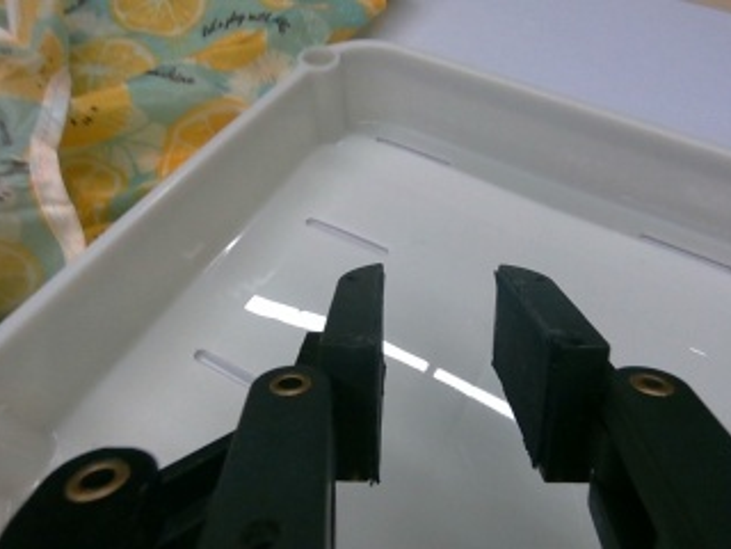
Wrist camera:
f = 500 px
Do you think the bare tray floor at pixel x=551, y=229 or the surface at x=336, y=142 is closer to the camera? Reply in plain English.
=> The closer one is the bare tray floor at pixel x=551, y=229.
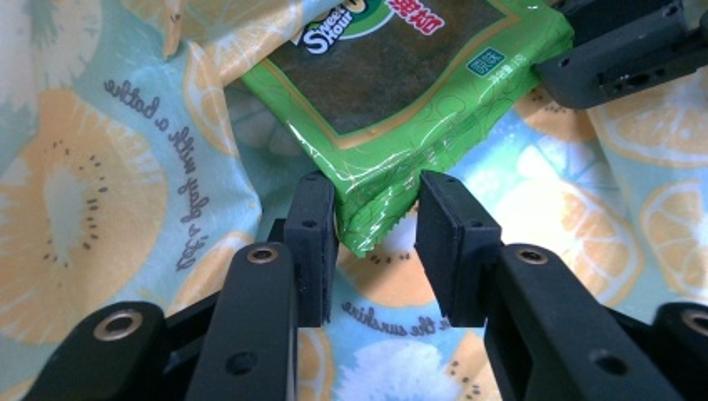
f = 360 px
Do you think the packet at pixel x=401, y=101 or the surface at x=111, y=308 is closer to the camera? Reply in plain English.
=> The closer one is the surface at x=111, y=308.
